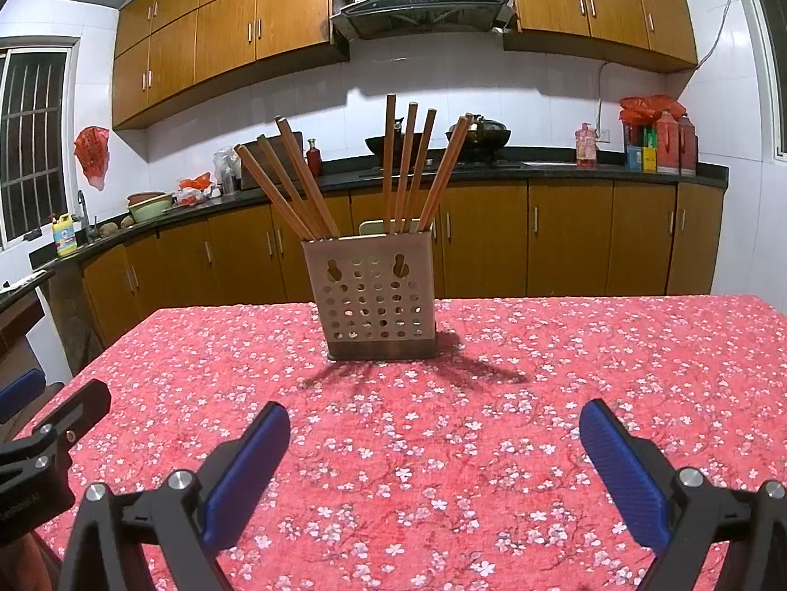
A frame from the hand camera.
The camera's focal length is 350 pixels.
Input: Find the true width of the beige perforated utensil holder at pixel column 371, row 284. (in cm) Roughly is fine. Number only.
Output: 13
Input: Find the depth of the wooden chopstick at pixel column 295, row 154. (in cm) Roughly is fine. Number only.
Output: 29
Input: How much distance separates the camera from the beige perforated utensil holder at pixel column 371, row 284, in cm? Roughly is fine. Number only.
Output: 36
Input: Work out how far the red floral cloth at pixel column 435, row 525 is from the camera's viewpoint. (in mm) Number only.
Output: 204
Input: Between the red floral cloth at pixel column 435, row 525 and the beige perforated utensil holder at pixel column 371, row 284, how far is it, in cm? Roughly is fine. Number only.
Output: 24
